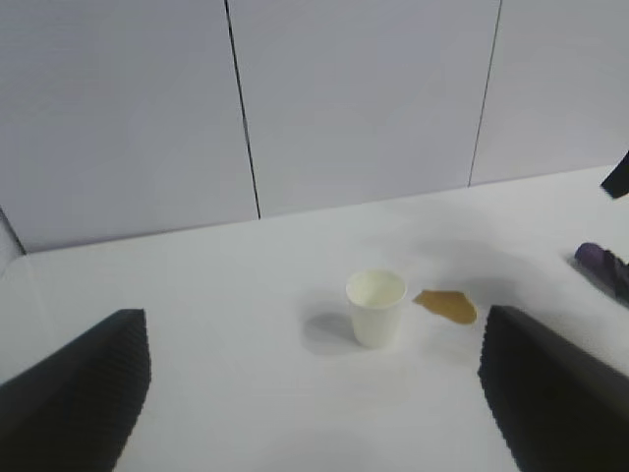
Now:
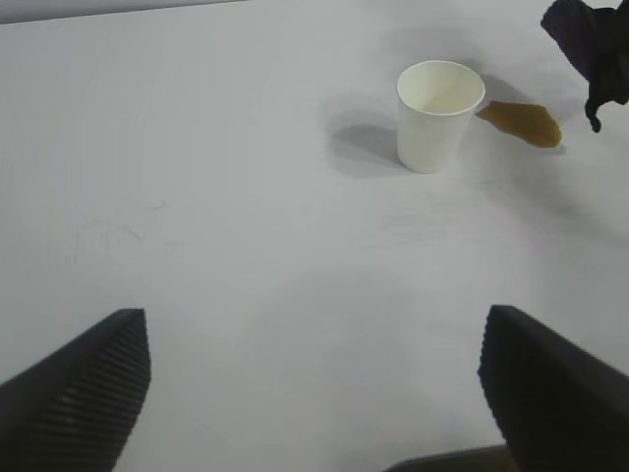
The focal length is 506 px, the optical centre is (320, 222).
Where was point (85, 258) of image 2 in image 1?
hidden
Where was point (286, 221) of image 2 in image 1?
[270, 395]
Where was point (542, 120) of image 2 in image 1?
[461, 303]
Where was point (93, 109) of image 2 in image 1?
hidden
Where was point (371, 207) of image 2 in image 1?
[336, 379]
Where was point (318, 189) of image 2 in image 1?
[295, 367]
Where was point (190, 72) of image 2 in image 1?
[195, 280]
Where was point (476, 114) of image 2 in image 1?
[412, 301]
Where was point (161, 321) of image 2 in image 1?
out of view
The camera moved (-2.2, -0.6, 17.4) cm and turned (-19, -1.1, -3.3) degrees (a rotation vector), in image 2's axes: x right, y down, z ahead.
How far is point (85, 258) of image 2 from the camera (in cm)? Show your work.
Same point in image 1: hidden, so can't triangulate
Depth by eye ~ 44.6 cm
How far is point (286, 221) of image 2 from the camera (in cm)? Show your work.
Same point in image 1: (270, 395)
Lens distortion: small
Corrected for the turn = (270, 395) rotated by (19, 1.1, 3.3) degrees = (278, 218)
Disparity in x = 278 - 286 = -8 px, too small to triangulate
Depth by eye ~ 46.8 cm
